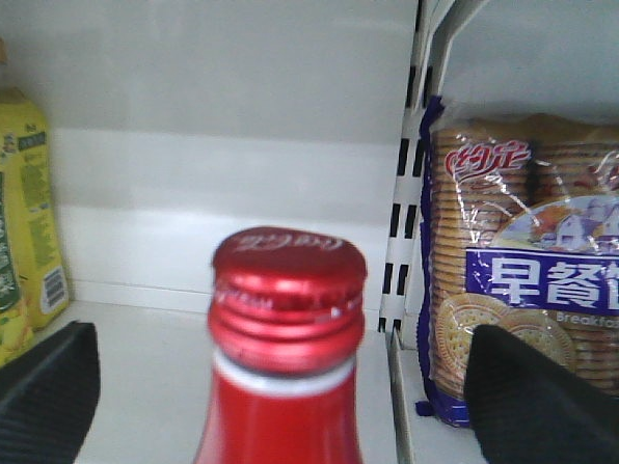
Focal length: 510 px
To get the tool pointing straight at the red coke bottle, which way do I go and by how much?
0.0 centimeters to the left and 2.9 centimeters up
